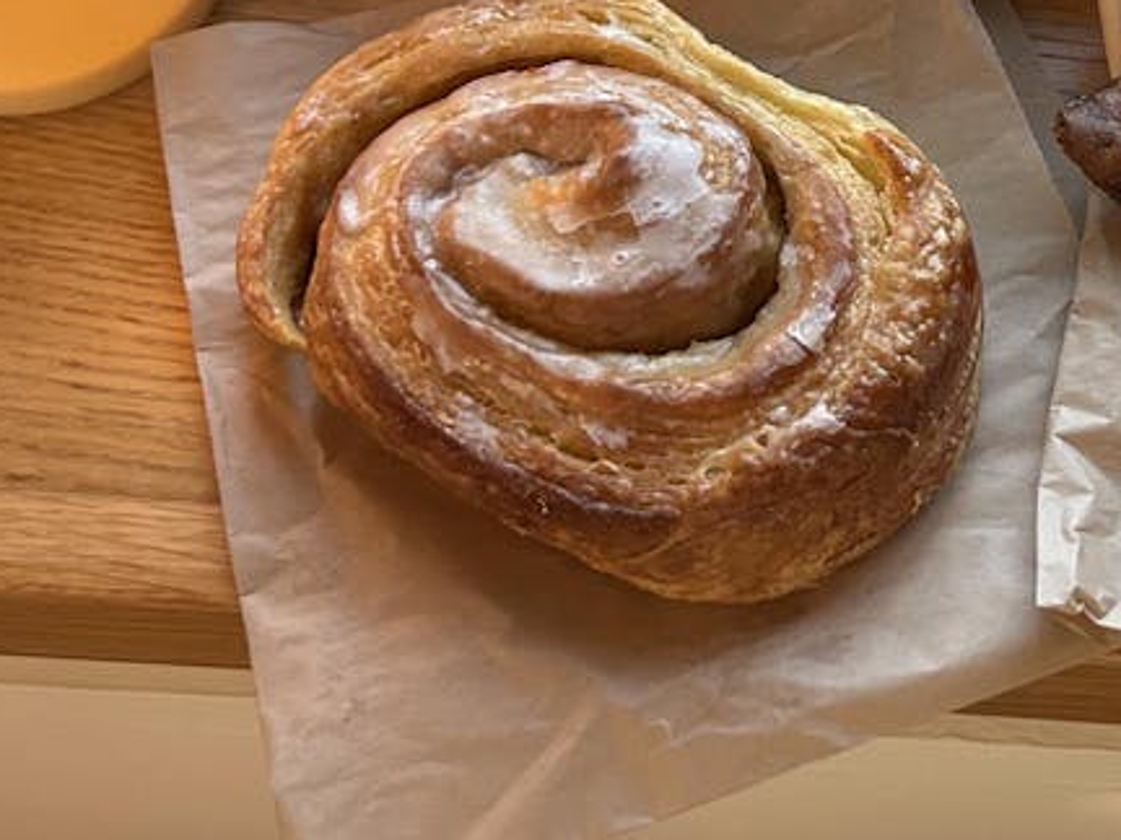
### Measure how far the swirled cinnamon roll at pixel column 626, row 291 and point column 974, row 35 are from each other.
The distance from the swirled cinnamon roll at pixel column 626, row 291 to point column 974, row 35 is 96 millimetres.

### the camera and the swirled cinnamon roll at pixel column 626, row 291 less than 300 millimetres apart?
no

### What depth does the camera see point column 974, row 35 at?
The z-distance from the camera to point column 974, row 35 is 597 millimetres.

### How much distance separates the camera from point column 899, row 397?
The estimated depth of point column 899, row 397 from the camera is 529 millimetres.

